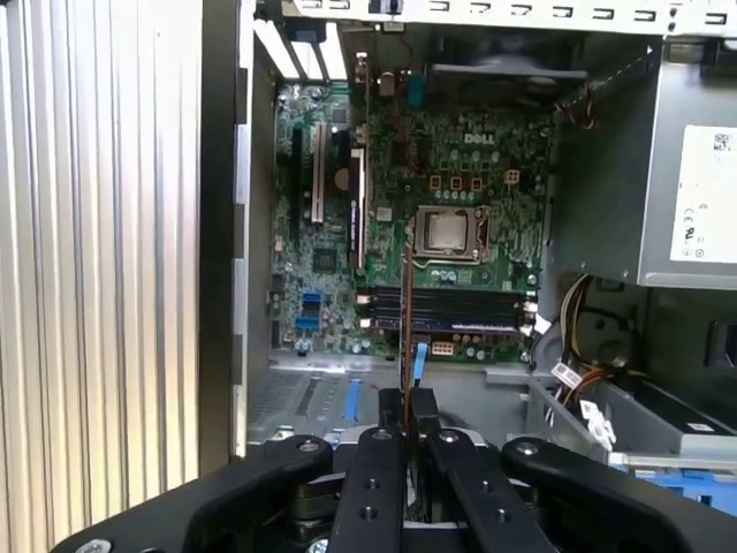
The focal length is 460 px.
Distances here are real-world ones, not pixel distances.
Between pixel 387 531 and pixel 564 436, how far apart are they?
317 mm

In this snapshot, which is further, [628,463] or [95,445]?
[95,445]

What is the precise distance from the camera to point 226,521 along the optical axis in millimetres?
90

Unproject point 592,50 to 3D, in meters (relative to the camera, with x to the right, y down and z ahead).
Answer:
(0.137, -0.142, 0.276)

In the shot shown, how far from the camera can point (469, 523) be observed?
81mm

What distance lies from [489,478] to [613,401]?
322 millimetres

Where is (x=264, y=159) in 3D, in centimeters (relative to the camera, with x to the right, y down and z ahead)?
(-8.8, -10.2, 38.0)

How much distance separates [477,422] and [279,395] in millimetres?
202

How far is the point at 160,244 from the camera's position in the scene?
1.412 feet

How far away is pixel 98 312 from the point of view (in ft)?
1.447

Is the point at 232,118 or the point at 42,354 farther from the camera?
the point at 42,354

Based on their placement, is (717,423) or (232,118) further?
(717,423)

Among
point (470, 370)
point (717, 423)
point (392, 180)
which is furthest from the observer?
point (470, 370)

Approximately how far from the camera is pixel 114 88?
41.5 centimetres

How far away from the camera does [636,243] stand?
27.7 cm

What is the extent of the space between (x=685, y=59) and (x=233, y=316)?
0.301m

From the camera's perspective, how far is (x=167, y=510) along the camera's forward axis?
83 millimetres

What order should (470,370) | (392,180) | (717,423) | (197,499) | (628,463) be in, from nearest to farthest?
(197,499), (628,463), (717,423), (392,180), (470,370)

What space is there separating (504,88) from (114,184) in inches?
13.99

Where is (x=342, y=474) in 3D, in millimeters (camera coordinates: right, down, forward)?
(-7, 47, 112)

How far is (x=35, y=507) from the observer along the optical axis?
464 millimetres

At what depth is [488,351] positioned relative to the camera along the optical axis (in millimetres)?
426

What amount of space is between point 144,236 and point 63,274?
9.0cm
